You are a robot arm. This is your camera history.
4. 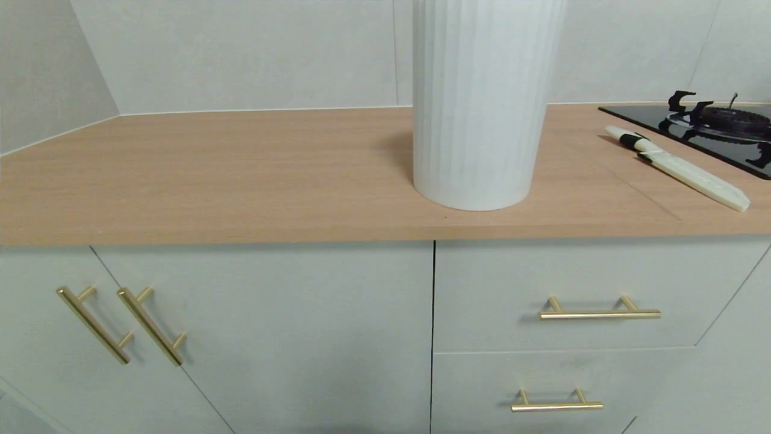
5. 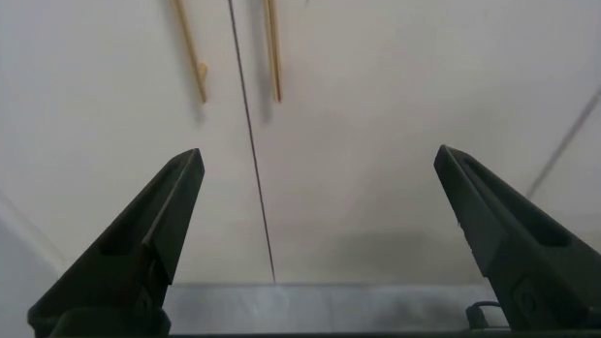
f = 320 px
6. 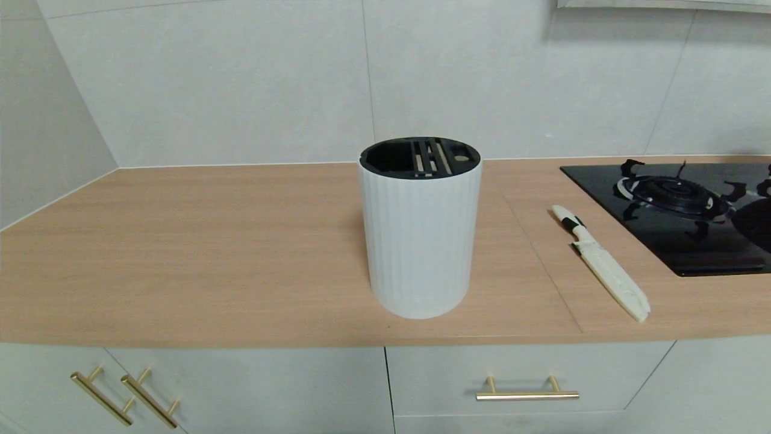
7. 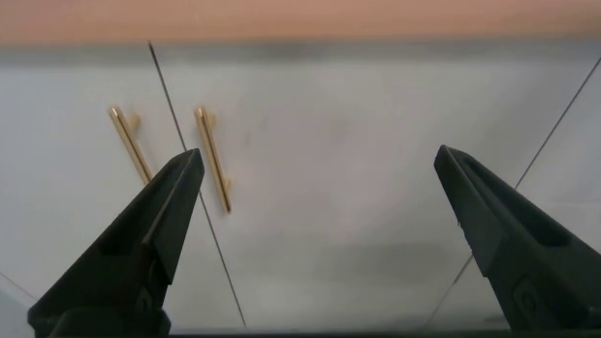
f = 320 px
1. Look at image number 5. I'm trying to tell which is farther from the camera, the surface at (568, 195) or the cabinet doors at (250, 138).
surface at (568, 195)
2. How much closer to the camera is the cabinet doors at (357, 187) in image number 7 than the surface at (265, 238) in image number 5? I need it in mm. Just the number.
136
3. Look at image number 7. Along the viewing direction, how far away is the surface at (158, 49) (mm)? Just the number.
270
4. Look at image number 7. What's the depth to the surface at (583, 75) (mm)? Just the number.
295
